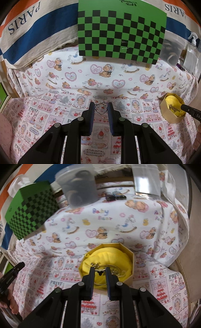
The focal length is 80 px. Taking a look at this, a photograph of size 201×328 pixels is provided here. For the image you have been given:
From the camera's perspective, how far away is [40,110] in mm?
184

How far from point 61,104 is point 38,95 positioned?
12.9cm

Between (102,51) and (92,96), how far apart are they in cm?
15.1

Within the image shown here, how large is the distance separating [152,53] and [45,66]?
0.282 m

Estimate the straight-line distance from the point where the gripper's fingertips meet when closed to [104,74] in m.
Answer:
0.087

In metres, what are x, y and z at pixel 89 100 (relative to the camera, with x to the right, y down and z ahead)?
(-0.032, 0.050, 0.231)

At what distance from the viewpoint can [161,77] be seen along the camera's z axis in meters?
0.182

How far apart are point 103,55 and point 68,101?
174 mm

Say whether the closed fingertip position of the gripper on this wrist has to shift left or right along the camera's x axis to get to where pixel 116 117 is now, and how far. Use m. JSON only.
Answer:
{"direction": "right", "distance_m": 0.018}

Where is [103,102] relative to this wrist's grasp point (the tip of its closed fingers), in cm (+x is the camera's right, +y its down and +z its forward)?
(1.1, 1.9, 10.1)

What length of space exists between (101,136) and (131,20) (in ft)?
0.789

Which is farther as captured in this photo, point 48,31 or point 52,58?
point 52,58

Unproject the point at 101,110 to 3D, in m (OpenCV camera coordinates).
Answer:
(0.003, 0.074, 0.206)

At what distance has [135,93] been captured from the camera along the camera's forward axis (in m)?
0.232

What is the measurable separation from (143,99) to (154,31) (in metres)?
0.222

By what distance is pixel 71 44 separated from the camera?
197mm

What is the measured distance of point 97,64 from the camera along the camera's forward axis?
17.8 cm

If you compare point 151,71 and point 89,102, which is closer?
point 151,71

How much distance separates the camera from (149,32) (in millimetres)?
99

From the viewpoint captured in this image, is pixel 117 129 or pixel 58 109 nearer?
pixel 117 129

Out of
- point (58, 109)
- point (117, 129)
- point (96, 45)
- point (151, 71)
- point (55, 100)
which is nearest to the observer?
point (117, 129)

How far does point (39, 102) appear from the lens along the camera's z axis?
209 mm

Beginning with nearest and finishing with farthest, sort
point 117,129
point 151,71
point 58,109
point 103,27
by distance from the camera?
point 117,129 → point 103,27 → point 151,71 → point 58,109

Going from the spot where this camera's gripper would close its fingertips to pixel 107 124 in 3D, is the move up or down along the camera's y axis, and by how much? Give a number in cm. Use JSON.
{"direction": "down", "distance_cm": 6.6}

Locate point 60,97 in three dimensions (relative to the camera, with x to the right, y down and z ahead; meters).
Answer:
(-0.136, 0.044, 0.237)

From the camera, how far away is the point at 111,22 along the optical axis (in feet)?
0.324

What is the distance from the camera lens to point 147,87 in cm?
20.9
